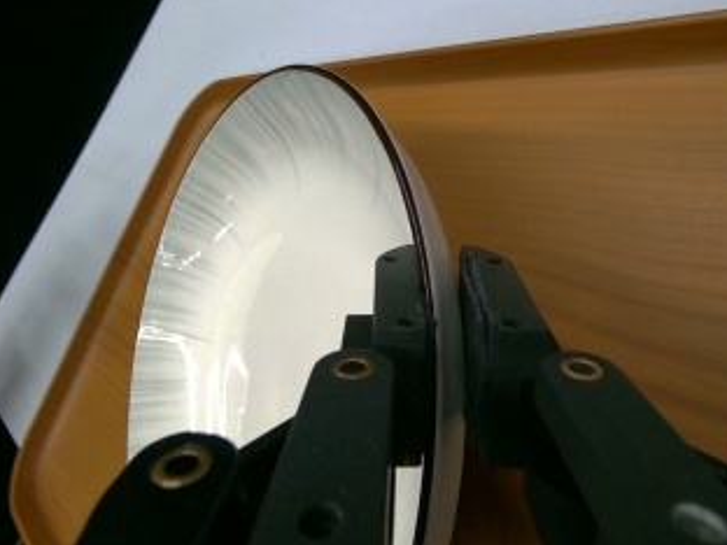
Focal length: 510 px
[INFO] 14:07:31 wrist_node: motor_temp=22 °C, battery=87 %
Who's farther from the camera here, the plate seen at x=278, y=250 or the spot at x=220, y=75? -> The spot at x=220, y=75 is the more distant one.
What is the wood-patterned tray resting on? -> A white surface
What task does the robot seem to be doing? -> Picking up or placing a dish
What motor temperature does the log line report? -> The log line reports a motor temperature of 22 °C.
Quick one: depth of the tray seen at x=658, y=180? -> The tray seen at x=658, y=180 sits about 13.2 cm away.
I'm trying to tell which is farther from the camera, the spot at x=106, y=215 or the spot at x=210, y=171. -> The spot at x=106, y=215 is further away.
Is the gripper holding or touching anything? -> Yes, its two fingers are on either side of the rim of a white plate with a dark edge.
How much farther into the scene does the spot at x=33, y=408 lie than the spot at x=411, y=317? -> The gap is 26.9 cm.
